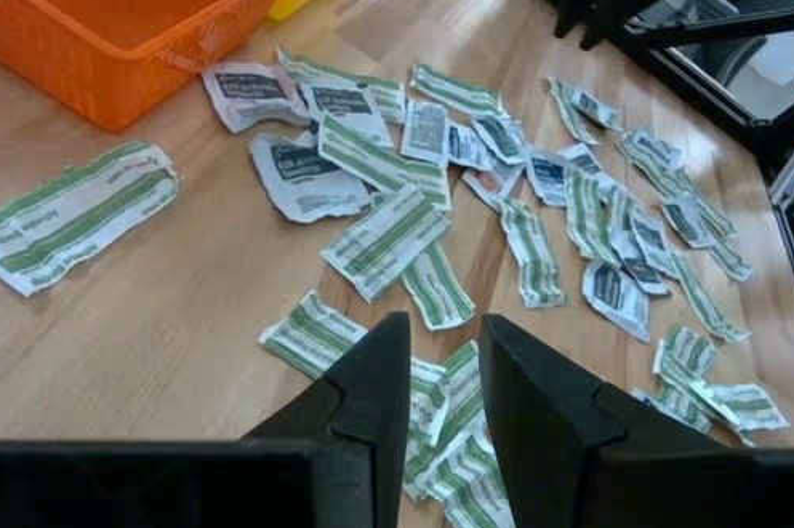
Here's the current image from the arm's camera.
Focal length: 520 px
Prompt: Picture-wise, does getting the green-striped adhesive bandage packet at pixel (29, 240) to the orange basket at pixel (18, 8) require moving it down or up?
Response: up

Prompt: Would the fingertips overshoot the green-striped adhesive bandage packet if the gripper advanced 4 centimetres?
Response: nope

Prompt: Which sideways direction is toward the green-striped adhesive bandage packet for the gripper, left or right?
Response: left

